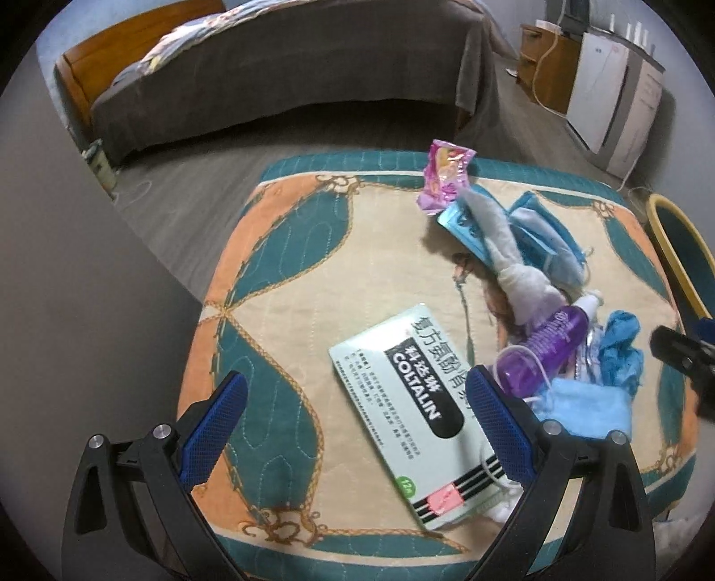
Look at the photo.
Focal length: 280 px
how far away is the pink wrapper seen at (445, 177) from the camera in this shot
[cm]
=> 23.3 cm
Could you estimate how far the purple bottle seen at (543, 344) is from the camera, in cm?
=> 13.9 cm
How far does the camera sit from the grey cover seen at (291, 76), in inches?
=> 24.0 in
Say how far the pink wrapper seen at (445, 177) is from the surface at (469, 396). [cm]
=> 20.4 cm
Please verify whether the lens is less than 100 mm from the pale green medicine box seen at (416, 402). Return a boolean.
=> False
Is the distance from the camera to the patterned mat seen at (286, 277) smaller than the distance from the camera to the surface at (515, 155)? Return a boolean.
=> True
